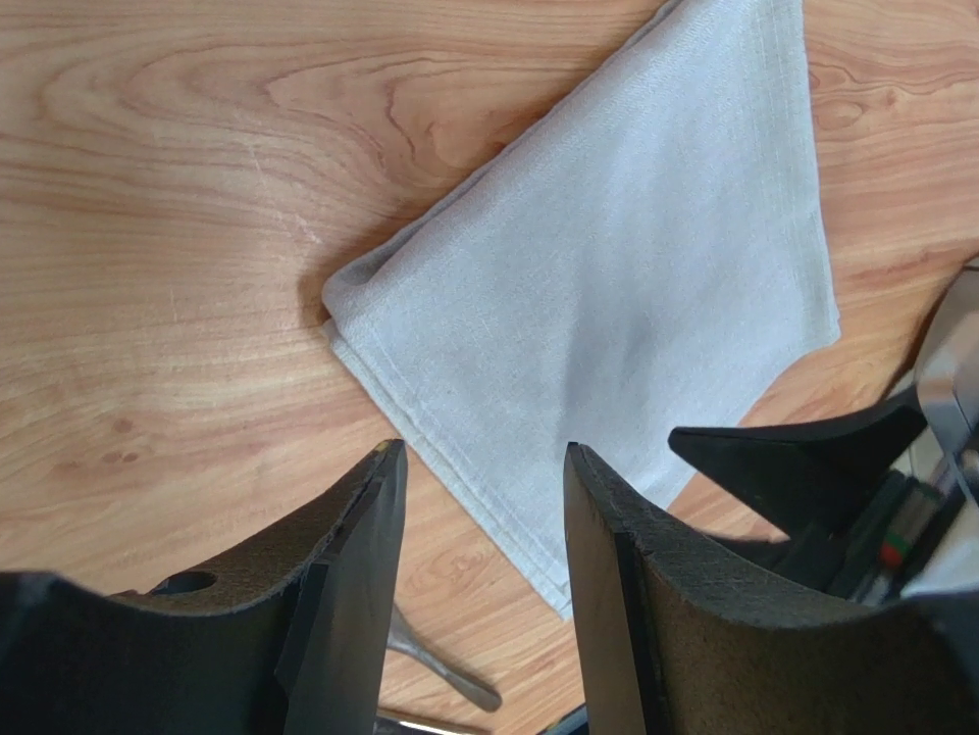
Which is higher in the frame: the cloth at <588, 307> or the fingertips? the cloth at <588, 307>
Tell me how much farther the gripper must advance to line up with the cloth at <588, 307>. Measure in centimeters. 13.6 cm
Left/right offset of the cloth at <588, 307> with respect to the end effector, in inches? right: 1.8 in
